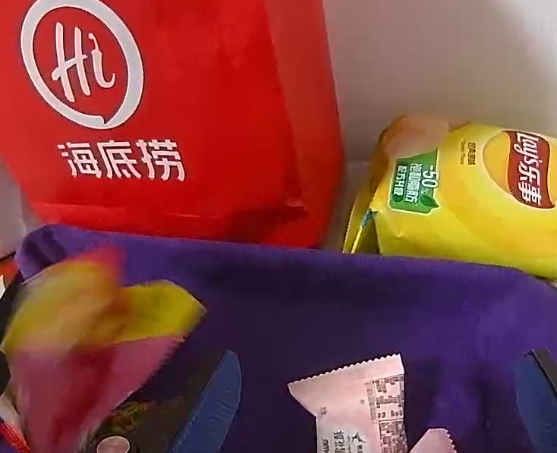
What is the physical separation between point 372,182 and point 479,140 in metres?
0.076

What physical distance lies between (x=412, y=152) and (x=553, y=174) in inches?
3.58

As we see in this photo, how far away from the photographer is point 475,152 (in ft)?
0.881

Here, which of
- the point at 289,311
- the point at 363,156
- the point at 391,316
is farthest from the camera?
the point at 363,156

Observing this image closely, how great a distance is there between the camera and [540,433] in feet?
0.268

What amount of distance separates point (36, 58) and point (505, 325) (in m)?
0.289

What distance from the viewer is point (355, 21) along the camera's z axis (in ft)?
0.988

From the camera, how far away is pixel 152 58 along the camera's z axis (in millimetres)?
206

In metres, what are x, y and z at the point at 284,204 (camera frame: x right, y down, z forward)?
(0.003, -0.012, 0.253)

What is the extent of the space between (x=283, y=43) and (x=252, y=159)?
2.44 inches

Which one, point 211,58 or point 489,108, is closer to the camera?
point 211,58

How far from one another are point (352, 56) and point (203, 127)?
0.482 feet

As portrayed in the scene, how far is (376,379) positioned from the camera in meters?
0.203

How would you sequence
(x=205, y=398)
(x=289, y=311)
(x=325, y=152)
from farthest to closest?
(x=325, y=152) > (x=289, y=311) > (x=205, y=398)

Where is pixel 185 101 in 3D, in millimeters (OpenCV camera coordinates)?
(-47, -60, 220)

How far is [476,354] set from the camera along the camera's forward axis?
216 mm

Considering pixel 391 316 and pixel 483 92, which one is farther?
pixel 483 92

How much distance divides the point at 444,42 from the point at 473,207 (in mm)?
127

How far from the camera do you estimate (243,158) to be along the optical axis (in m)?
0.235

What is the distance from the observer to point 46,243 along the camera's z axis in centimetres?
31.1

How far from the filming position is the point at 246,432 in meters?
0.223

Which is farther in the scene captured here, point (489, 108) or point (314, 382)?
point (489, 108)

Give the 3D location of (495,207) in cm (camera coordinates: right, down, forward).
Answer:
(12.3, -1.1, 24.7)
